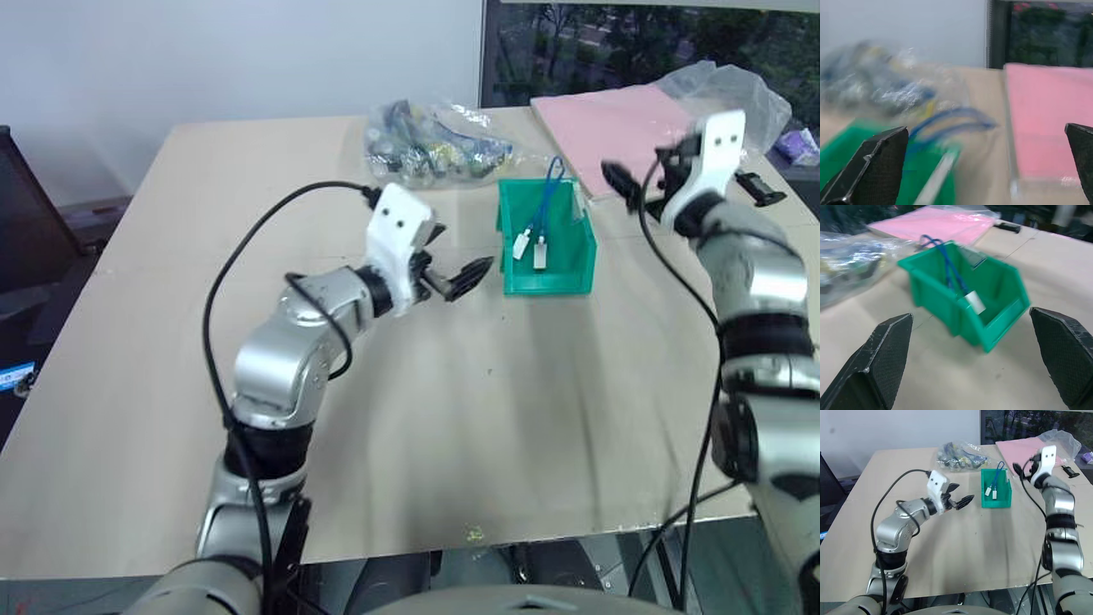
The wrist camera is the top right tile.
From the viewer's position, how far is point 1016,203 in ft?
0.72

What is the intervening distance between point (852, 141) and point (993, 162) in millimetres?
162

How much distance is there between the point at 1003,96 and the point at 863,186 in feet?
1.16

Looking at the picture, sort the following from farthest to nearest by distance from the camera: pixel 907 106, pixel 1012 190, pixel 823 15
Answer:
pixel 823 15
pixel 907 106
pixel 1012 190

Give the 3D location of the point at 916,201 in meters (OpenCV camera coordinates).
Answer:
(-0.028, 0.069, 0.152)

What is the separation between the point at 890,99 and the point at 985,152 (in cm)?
15.1

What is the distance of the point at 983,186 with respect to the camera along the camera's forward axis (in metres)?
0.24

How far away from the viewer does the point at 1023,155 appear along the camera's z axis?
0.26m

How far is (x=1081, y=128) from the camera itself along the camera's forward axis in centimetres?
8.5

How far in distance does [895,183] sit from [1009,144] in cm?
22.5

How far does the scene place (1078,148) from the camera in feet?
0.28

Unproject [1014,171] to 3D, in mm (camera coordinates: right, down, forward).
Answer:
(68, 81, 251)

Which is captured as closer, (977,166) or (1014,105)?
(977,166)

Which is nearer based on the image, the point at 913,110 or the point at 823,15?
the point at 913,110

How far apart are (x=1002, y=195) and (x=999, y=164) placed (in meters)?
0.04

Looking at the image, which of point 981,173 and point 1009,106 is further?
point 1009,106

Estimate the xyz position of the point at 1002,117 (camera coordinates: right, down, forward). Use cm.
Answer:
(7.1, 2.3, 33.8)

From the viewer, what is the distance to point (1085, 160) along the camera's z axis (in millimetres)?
82

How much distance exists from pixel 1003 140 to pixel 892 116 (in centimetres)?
16.0

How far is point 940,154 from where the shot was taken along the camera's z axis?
190mm

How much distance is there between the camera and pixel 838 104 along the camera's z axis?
0.34m

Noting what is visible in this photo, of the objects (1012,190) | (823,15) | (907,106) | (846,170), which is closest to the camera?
(846,170)

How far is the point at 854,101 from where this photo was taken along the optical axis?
0.33 m
